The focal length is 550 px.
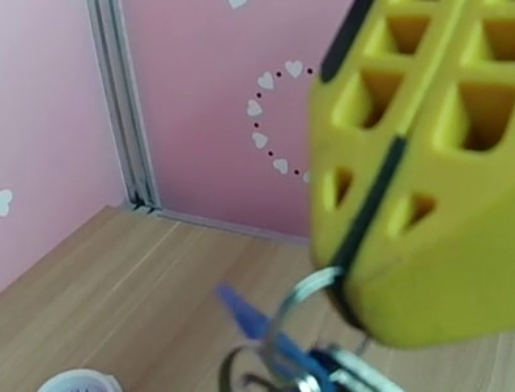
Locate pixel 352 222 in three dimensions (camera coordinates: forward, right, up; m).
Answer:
(0.070, 0.012, -0.003)

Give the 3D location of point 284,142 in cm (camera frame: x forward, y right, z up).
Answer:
(74.3, 3.7, 7.1)

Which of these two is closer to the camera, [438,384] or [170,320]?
[438,384]

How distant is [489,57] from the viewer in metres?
0.07

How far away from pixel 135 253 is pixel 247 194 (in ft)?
0.63

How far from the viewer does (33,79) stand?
685mm

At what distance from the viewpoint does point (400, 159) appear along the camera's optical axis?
70 mm

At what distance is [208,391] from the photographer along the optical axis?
50.4 centimetres

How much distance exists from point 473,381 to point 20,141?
0.62 meters

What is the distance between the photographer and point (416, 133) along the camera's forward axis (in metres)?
0.07

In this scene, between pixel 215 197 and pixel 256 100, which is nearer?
pixel 256 100

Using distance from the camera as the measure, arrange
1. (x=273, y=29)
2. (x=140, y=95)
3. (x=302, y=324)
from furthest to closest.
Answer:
(x=140, y=95)
(x=273, y=29)
(x=302, y=324)

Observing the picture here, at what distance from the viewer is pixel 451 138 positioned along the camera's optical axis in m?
0.07

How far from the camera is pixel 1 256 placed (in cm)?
67.5

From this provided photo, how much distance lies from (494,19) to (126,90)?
788 mm

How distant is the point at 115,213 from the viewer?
825mm

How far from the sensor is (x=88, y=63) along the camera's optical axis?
772 mm

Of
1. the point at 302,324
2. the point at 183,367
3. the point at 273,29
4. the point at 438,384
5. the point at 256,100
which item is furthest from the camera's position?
the point at 256,100

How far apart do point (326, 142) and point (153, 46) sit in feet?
2.40

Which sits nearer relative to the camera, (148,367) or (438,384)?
(438,384)

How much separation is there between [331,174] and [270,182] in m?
0.70

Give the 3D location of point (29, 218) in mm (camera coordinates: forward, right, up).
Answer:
(714, -316, -34)
